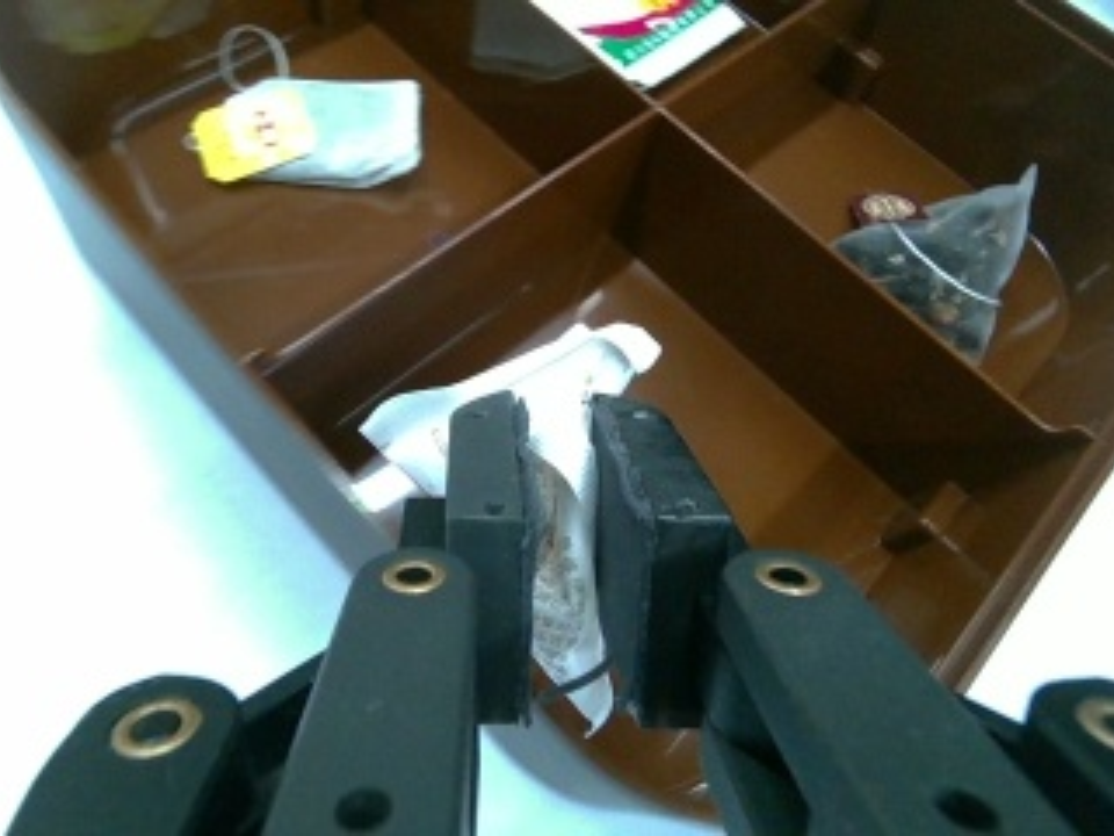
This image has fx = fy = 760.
Q1. Which would a lidar pulse from the camera bounce back from later: the white paper sachet @ [586, 364] or the yellow tag @ [255, 134]?
A1. the yellow tag

Q2. If the robot grabbed the white paper sachet @ [586, 364] when it meant to grab the yellow tag @ [255, 134], did it err to the left or right?
A2. right

Q3. Is it true that the white paper sachet @ [586, 364] is closer to the camera than the yellow tag @ [255, 134]?
A3. yes

Q4. Suppose the image is mirrored so that its top and bottom trade places. Is the yellow tag @ [255, 134] then on the left or right side?
A4. left

Q5. After turning the picture upside down, would the yellow tag @ [255, 134] end up nearer the bottom edge than the white paper sachet @ [586, 364]?
A5. yes

